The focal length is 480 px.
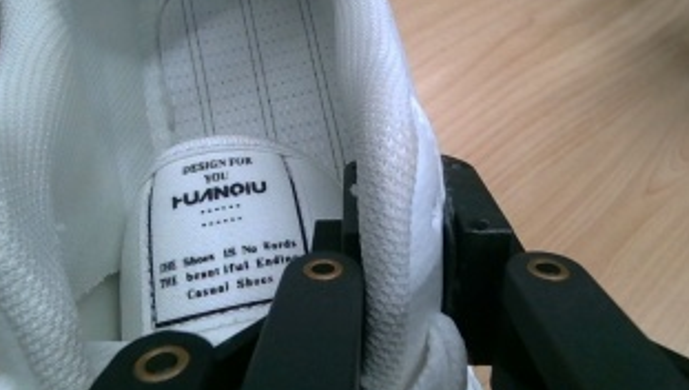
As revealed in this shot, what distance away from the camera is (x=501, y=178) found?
0.847 ft

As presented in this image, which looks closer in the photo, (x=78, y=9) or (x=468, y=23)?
(x=78, y=9)

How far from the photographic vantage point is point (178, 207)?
123 millimetres

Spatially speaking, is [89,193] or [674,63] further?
[674,63]

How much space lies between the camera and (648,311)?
25.6 cm

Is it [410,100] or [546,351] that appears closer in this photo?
[546,351]

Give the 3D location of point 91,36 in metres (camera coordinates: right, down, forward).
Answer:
(-0.066, -0.041, 0.126)

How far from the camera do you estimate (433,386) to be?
0.075 meters

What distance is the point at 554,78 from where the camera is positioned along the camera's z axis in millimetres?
295

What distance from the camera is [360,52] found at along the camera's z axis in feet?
0.303

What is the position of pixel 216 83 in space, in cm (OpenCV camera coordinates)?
(-4.2, -3.7, 16.0)

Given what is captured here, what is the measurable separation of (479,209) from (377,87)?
28 millimetres

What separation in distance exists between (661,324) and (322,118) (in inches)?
9.02

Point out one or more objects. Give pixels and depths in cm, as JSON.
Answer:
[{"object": "sneaker", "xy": [220, 67], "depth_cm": 16.1}]

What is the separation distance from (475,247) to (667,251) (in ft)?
0.849

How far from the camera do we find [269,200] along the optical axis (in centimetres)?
12.6

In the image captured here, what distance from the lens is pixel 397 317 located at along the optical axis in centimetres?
7.4

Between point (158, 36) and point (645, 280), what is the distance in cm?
27.1
